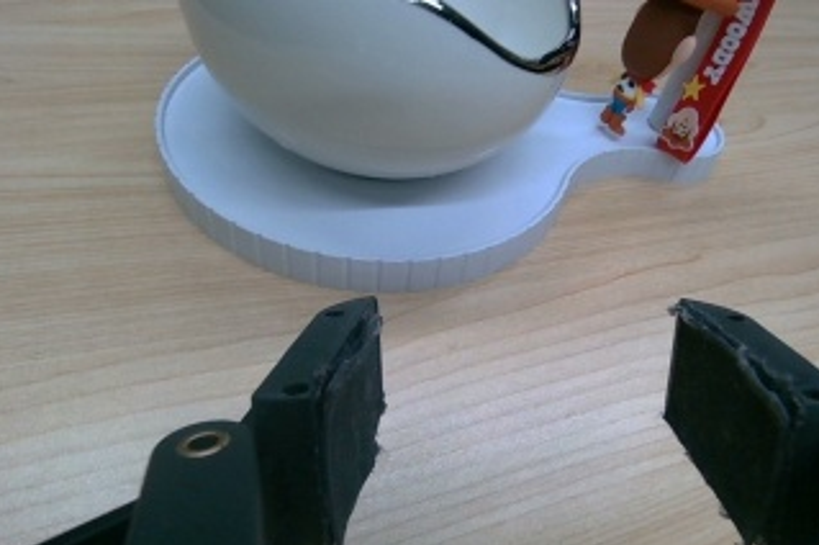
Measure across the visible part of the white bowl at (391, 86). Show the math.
Physical size ≈ 10.6 cm
Opposite edges: (224, 89), (558, 89)
Apparent size = 558 − 224 = 334 px
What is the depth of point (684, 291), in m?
0.223
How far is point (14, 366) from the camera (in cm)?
15.4
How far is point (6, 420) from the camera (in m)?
0.145
